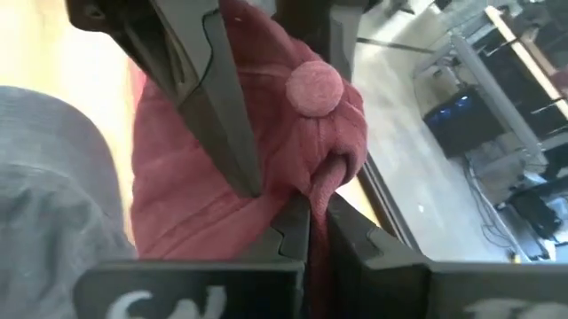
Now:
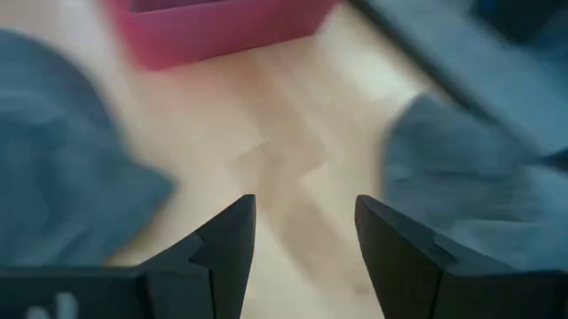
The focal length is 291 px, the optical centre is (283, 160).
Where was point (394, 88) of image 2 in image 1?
hidden
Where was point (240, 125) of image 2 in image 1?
hidden
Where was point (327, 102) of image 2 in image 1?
hidden
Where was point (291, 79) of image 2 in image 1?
hidden
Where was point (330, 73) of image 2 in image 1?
hidden
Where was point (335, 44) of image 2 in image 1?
hidden
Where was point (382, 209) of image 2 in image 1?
on the gripper
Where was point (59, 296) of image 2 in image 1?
on the gripper
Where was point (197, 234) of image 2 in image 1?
on the gripper
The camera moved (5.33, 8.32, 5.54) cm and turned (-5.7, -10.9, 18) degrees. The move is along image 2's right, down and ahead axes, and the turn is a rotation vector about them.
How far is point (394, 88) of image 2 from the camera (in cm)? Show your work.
Match in image 1: hidden, so can't triangulate
Depth ≈ 35.5 cm
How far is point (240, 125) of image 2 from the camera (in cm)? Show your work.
Match in image 1: hidden, so can't triangulate
Depth ≈ 28.0 cm
